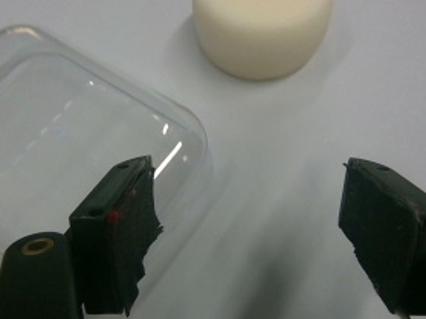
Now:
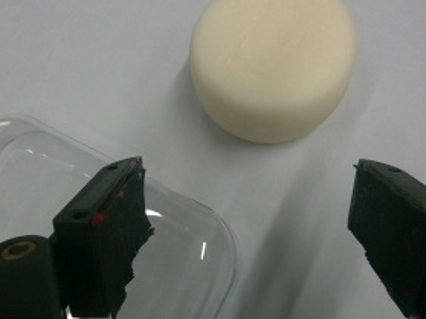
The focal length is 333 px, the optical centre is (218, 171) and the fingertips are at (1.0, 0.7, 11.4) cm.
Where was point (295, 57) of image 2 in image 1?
out of view
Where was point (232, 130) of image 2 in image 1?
[224, 64]
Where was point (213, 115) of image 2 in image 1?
[207, 48]
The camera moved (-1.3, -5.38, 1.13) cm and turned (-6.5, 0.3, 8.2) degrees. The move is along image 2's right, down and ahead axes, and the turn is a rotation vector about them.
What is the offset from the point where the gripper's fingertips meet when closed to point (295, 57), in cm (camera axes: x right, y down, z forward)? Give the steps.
Same point in image 1: out of view, so can't triangulate
Depth by eye: about 12.0 cm
Right of the camera = (x - centre x) * depth / focal length = (295 - 218) * 12.0 / 333 = 2.8 cm
Down from the camera = (y - centre y) * depth / focal length = (57 - 171) * 12.0 / 333 = -4.1 cm
Offset = (right, down, depth) - fingertips = (2.8, -4.1, 12.0) - (1.0, 0.7, 11.4) = (1.8, -4.8, 0.6) cm
Between the fingers? no
